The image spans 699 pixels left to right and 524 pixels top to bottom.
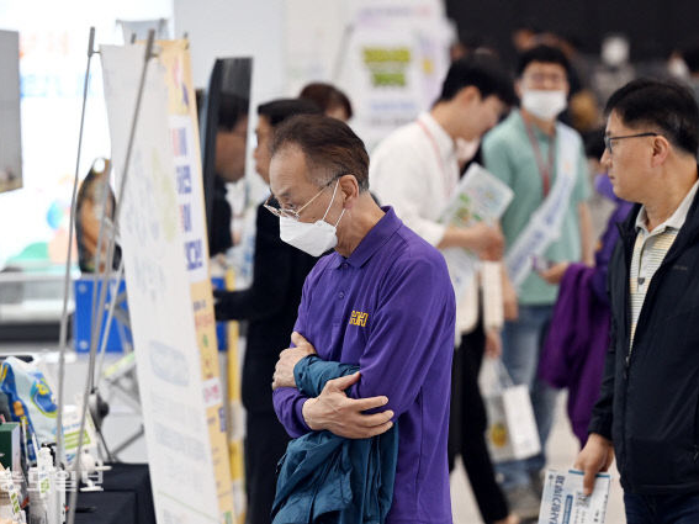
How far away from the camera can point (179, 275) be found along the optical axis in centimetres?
541

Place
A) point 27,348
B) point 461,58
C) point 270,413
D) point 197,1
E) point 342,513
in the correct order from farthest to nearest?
1. point 27,348
2. point 197,1
3. point 461,58
4. point 270,413
5. point 342,513

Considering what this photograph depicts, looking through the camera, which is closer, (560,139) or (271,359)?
(271,359)

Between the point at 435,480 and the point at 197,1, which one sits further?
the point at 197,1

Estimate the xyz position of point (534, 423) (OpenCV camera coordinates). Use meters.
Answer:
(0.75, 0.66, 10.43)

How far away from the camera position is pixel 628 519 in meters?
5.92

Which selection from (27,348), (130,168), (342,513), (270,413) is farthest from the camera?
(27,348)

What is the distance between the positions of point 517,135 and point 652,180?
4.83 m

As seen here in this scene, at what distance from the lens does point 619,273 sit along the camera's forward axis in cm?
602

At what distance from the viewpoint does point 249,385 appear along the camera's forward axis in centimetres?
756

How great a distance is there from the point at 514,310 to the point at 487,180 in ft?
4.49

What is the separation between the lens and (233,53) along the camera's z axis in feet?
45.0

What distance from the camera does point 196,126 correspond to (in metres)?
5.57

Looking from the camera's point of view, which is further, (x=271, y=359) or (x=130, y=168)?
(x=271, y=359)

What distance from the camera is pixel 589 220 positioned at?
11286mm

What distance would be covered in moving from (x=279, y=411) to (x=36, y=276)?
1082 cm

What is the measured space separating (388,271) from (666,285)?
1.01 meters

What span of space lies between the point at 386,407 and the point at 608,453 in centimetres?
151

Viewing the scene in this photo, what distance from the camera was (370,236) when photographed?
4.97 m

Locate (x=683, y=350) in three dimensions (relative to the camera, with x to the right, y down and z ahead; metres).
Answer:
(0.73, 0.19, 5.58)

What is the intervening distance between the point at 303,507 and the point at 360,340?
0.34m

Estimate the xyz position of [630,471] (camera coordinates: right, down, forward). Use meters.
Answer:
(0.63, 0.47, 5.71)

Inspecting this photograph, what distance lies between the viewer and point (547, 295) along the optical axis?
35.0 feet
